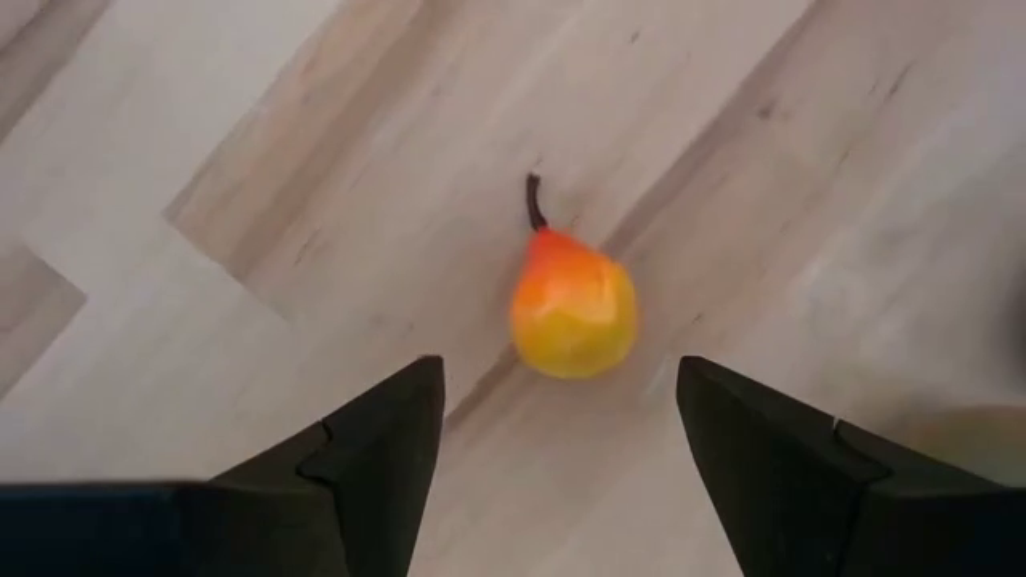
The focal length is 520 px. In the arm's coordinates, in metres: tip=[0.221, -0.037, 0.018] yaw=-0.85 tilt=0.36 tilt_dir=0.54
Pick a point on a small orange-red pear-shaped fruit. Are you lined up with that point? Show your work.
Small orange-red pear-shaped fruit: at (571, 310)
Spot straight below the gripper: (560, 378)
Error right in the image ≈ 0.002 m
Error up in the image ≈ 0.016 m
Image right, in the arm's axes = (cos(yaw), sin(yaw)) = (cos(-0.85), sin(-0.85)) = (0.660, -0.751)
Image up, in the arm's axes = (-sin(yaw), cos(yaw)) = (0.751, 0.660)
Move = error right × image right + error up × image up = 0.002 × (0.660, -0.751) + 0.016 × (0.751, 0.660) = (0.013, 0.009) m
New position = tip + move = (0.221, -0.037) + (0.013, 0.009) = (0.234, -0.028) m
Distance to move = √(0.013² + 0.009²) = 0.016 m
Lined up (within 0.02 m)? 0.016 < 0.02, so yes
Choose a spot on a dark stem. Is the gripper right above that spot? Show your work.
Dark stem: at (539, 223)
Spot straight below the gripper: (560, 378)
Error right in the image ≈ -0.003 m
Error up in the image ≈ 0.037 m
Image right, in the arm's axes = (cos(yaw), sin(yaw)) = (cos(-0.85), sin(-0.85)) = (0.660, -0.751)
Image up, in the arm's axes = (-sin(yaw), cos(yaw)) = (0.751, 0.660)
Move = error right × image right + error up × image up = -0.003 × (0.660, -0.751) + 0.037 × (0.751, 0.660) = (0.026, 0.027) m
New position = tip + move = (0.221, -0.037) + (0.026, 0.027) = (0.247, -0.010) m
Distance to move = √(0.026² + 0.027²) = 0.037 m
Lined up (within 0.02 m)? 0.037 ≥ 0.02, so no
